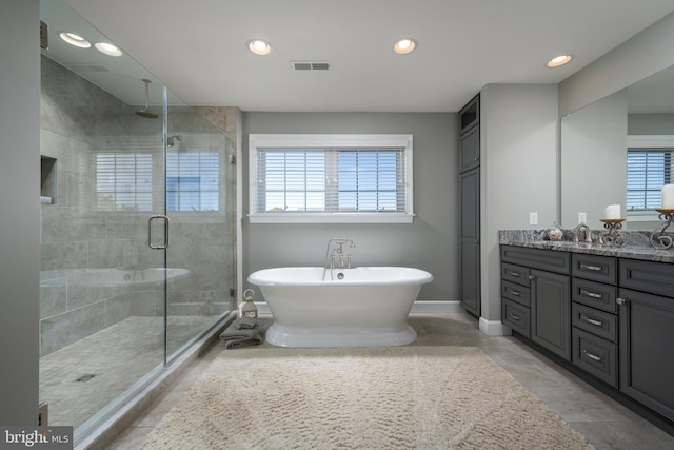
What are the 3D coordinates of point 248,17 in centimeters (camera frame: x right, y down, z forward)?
(-58, -135, 185)

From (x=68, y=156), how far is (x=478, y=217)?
11.6 feet

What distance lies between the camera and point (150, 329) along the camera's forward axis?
211 cm

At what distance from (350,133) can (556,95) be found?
2080 millimetres

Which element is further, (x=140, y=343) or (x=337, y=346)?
(x=337, y=346)

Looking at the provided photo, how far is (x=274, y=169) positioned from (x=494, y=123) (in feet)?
7.89

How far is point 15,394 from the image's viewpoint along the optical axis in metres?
0.86

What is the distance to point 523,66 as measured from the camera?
8.01 ft

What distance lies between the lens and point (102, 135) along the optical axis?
225 centimetres

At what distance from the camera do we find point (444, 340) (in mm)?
2588

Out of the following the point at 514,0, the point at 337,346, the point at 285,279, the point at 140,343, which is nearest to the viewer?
the point at 514,0

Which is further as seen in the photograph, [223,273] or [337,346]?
[223,273]

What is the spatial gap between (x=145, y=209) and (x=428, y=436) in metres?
2.41

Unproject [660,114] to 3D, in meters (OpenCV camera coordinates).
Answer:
(2.21, -0.76, 1.94)

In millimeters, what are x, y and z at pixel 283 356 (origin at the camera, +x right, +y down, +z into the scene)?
(-430, 1065, 2299)

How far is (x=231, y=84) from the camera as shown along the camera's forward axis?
2.76 metres

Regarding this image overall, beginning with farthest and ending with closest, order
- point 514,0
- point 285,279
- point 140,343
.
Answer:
point 285,279 > point 140,343 > point 514,0

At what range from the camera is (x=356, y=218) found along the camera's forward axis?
3383mm

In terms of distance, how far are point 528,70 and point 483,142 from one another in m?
0.67

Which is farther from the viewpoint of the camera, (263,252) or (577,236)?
(263,252)

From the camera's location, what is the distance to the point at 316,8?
1.78 metres

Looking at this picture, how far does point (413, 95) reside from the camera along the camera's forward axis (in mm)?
2979

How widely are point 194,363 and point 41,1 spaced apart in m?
2.26
